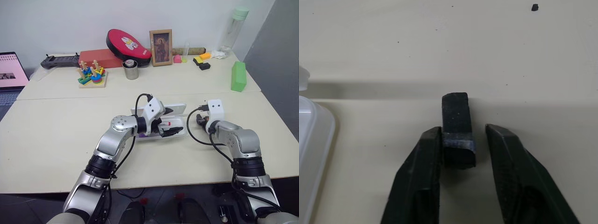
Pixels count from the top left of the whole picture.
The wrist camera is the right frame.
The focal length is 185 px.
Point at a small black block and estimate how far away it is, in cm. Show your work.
Position in the image: (456, 112)
Opposite edges: (454, 92), (460, 169)
Span in the image = sqrt((460 - 454)^2 + (169 - 92)^2) = 77 px
Actual span ≈ 4.0 cm
Distance = focal length * actual span / span in the image = 185 * 4.0 / 77 = 9.6 cm
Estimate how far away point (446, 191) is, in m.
0.094
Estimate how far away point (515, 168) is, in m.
0.063
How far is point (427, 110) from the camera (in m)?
0.119
